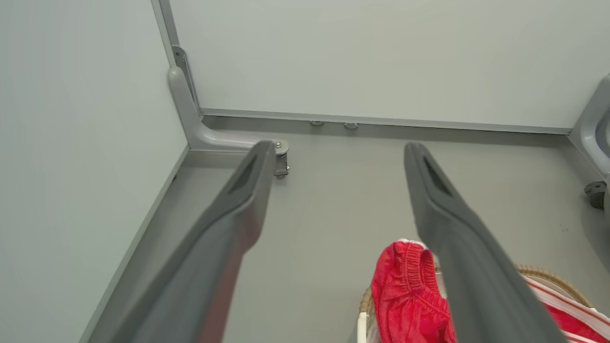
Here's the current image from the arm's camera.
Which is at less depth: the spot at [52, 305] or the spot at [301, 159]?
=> spot at [52, 305]
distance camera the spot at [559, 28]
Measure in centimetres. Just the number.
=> 57.9
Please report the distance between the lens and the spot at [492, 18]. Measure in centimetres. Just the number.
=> 57.9
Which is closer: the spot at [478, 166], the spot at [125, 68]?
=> spot at [125, 68]
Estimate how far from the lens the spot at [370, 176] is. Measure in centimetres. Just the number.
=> 74.8
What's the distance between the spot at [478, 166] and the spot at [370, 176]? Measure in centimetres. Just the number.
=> 27.6
